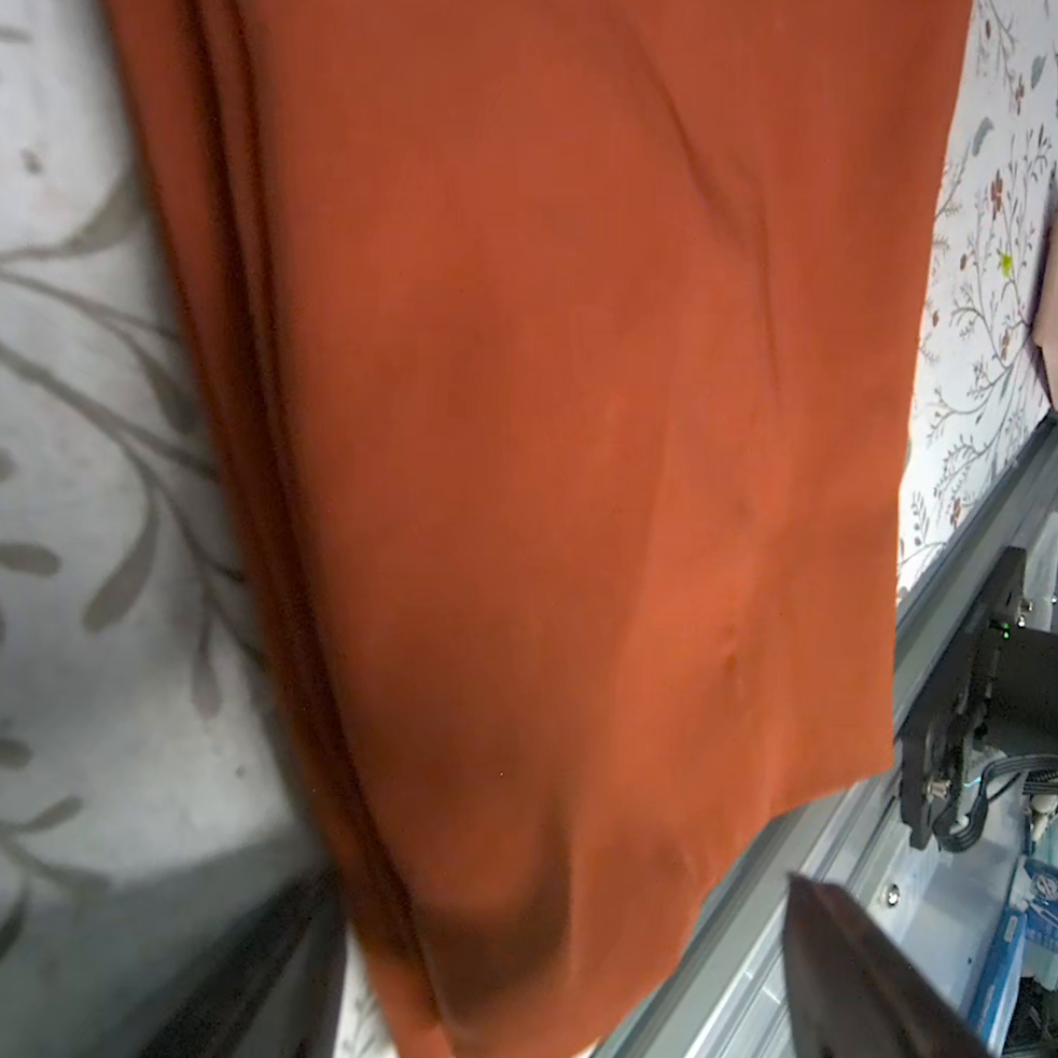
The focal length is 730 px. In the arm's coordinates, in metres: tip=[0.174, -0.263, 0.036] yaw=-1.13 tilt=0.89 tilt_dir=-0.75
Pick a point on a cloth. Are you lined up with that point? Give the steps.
Cloth: pixel (542, 124)
Going straight down, the gripper lands at: (482, 877)
Error right in the picture ≈ 0.013 m
Error up in the picture ≈ 0.096 m
Picture right, in the arm's axes = (cos(yaw), sin(yaw)) = (cos(-1.13), sin(-1.13)) = (0.427, -0.904)
Picture up, in the arm's axes = (-sin(yaw), cos(yaw)) = (0.904, 0.427)
Move = error right × picture right + error up × picture up = 0.013 × (0.427, -0.904) + 0.096 × (0.904, 0.427) = (0.092, 0.029) m
Target = tip + move = (0.174, -0.263) + (0.092, 0.029) = (0.266, -0.234) m
Distance to move = √(0.092² + 0.029²) = 0.096 m
Lined up (within 0.02 m)? 0.096 ≥ 0.02, so no
